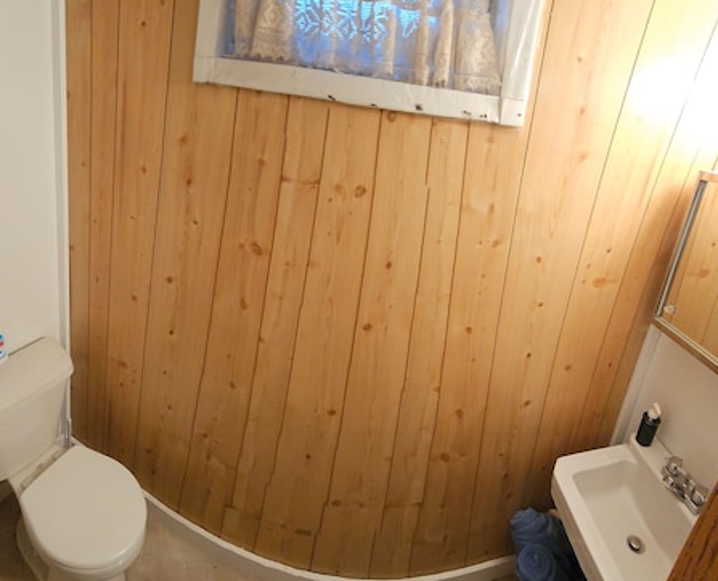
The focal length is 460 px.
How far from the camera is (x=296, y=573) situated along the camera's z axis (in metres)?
1.69

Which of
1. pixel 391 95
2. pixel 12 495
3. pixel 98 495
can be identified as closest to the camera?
pixel 391 95

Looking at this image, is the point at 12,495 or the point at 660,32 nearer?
the point at 660,32

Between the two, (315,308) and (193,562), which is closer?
(315,308)

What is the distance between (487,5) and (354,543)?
1.76 metres

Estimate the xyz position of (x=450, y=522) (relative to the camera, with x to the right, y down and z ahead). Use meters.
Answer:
(0.34, 0.90, 1.73)

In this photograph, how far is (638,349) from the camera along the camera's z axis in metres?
1.70

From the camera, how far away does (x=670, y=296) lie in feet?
5.13

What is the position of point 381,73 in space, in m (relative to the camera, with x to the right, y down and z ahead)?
(0.05, -0.54, 1.22)

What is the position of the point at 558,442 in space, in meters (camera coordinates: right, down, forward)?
(0.74, 0.58, 1.75)

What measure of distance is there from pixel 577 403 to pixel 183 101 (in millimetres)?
1650

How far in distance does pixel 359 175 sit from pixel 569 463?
4.01 ft

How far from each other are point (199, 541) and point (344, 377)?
986 mm

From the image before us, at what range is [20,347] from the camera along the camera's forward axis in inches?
62.3

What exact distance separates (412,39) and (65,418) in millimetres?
1818

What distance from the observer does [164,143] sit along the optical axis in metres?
1.39

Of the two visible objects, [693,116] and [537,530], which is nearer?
[693,116]

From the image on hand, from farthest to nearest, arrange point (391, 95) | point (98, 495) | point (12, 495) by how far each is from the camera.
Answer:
point (12, 495) → point (98, 495) → point (391, 95)

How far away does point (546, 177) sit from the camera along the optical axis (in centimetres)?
137

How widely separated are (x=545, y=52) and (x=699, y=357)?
977 mm

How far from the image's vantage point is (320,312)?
1.43 metres

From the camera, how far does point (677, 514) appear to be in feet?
4.81

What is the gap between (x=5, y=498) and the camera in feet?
5.84
